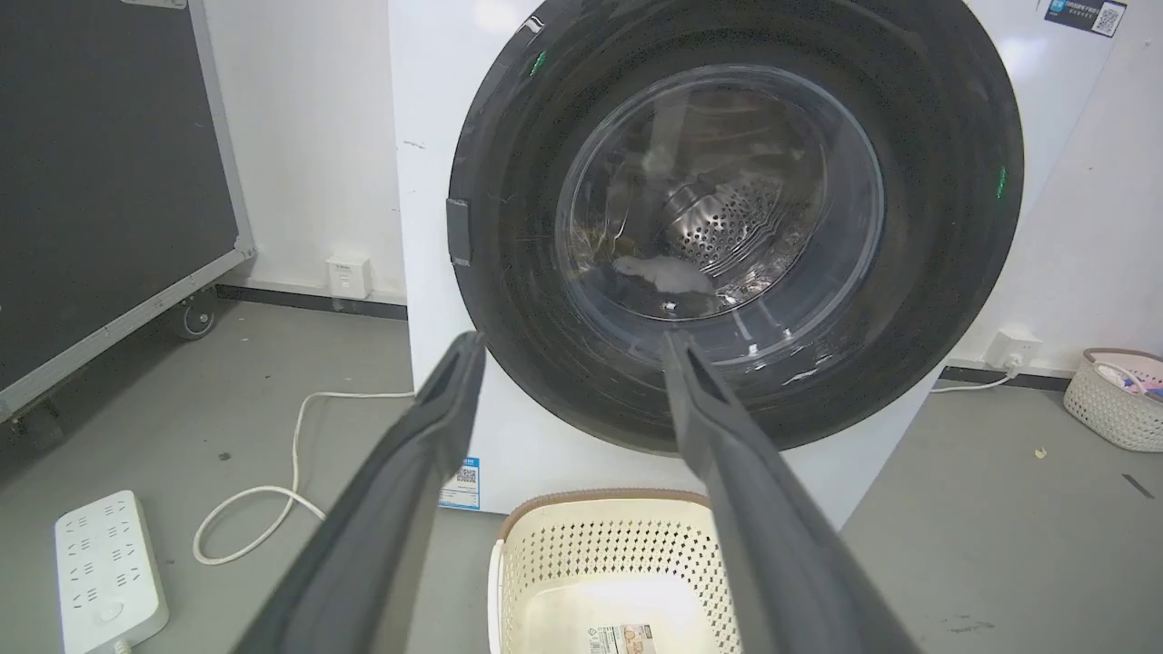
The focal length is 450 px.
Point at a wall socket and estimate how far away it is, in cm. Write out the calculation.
Pixel: (1015, 346)
Edges: (1002, 369), (1024, 328)
Span in pixels = sqrt((1024 - 1002)^2 + (369 - 328)^2) = 47 px
Physical span: about 11.9 cm
Depth = focal length * physical span / span in pixels = 450 * 11.9 / 47 = 113.9 cm
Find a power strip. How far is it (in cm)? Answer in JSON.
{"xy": [114, 611], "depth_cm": 48.8}
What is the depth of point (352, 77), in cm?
89.5
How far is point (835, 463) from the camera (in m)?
0.573
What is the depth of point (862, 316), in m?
0.428
